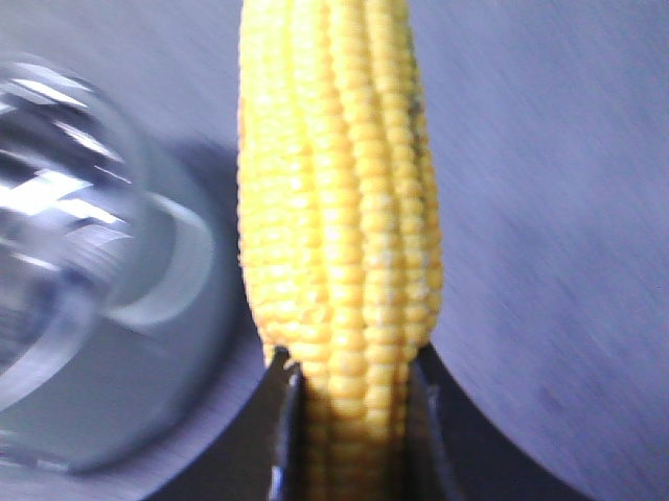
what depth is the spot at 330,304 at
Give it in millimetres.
Estimated at 92 mm.

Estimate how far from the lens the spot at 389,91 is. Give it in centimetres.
Around 10.1 cm.

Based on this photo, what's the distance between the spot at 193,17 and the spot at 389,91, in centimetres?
My estimate is 54.6 cm.

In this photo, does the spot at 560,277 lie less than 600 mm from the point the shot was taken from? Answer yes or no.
Yes.

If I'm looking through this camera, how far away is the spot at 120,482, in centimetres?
36.1 cm or so.

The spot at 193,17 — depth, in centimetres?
Depth: 57.2 cm.

